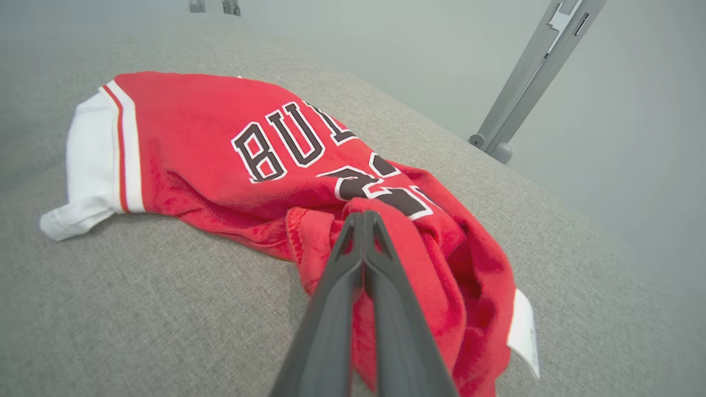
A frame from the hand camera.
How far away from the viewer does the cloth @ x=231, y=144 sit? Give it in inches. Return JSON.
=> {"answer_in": 7.9}
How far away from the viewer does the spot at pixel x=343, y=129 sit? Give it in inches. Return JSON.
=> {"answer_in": 8.3}
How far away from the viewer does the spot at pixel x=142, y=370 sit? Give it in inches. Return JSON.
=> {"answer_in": 5.2}
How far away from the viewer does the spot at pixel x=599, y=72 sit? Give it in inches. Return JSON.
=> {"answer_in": 17.4}
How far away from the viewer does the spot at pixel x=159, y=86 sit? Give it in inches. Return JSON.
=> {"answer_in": 8.8}
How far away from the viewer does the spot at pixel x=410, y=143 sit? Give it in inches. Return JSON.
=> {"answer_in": 11.9}
